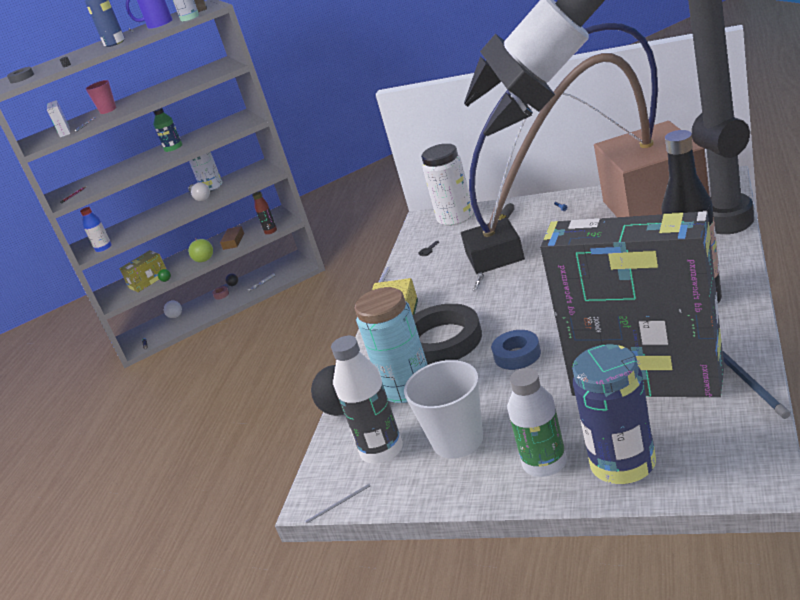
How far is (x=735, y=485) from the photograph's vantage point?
0.95 m

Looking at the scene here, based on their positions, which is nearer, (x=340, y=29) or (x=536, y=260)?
(x=536, y=260)

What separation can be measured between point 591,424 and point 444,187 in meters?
0.67

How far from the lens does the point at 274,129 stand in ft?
9.40

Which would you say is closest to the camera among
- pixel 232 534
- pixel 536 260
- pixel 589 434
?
pixel 589 434

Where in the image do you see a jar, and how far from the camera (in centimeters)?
[614,414], 93.9 centimeters

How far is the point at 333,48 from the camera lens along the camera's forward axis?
139.30 inches

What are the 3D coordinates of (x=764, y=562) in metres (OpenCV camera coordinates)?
(0.659, 0.474, 1.724)

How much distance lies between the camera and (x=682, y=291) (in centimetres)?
100.4

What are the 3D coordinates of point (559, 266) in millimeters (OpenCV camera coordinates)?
(174, -36, 1038)

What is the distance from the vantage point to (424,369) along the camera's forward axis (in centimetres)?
111.2

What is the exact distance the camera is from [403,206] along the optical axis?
3.37 meters

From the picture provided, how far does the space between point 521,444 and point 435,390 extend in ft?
0.47

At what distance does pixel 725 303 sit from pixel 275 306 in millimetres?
1965

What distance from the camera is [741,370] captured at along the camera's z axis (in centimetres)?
108.1

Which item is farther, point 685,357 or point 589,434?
point 685,357

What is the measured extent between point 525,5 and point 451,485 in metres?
3.15

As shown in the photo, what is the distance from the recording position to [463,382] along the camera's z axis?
3.651 ft
